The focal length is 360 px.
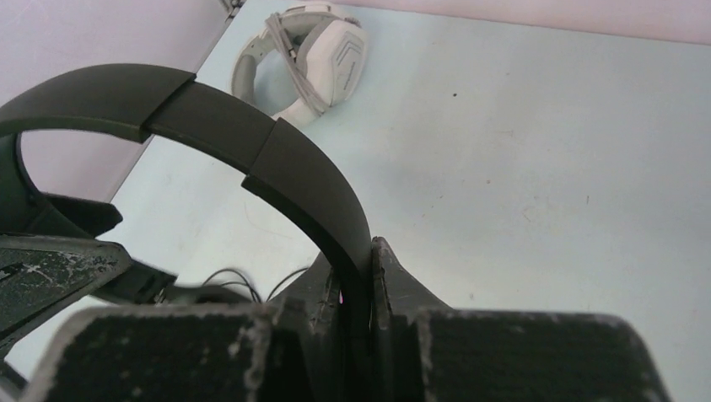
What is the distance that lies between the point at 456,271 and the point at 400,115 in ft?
0.729

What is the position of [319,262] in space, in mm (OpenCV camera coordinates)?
(-11, 19, 113)

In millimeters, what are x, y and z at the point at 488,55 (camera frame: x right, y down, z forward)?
(183, -201, 496)

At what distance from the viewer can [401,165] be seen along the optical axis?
46.3cm

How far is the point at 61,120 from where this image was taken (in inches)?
3.09

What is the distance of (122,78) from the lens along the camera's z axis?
0.283ft

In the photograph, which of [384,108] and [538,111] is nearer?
[538,111]

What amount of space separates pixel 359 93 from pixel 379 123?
0.208 ft

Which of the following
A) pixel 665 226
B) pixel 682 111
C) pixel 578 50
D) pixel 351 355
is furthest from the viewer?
pixel 578 50

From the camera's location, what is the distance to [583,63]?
45.5cm

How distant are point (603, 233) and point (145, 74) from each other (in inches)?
16.75

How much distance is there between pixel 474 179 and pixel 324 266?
35.9 cm

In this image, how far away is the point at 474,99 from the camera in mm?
474

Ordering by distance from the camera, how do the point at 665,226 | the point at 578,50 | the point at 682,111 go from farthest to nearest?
1. the point at 578,50
2. the point at 682,111
3. the point at 665,226

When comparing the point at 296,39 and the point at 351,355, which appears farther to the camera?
the point at 296,39

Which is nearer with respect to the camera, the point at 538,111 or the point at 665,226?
the point at 665,226

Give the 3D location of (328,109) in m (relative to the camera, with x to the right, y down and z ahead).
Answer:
(-0.036, -0.124, 0.490)

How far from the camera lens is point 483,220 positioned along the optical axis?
40.9cm

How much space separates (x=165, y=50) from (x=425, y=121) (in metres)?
0.497

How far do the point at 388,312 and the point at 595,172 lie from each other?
41.9 cm

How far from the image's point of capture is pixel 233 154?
81 mm

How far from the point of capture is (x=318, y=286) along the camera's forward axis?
9.4 cm

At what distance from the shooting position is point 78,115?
0.077 meters
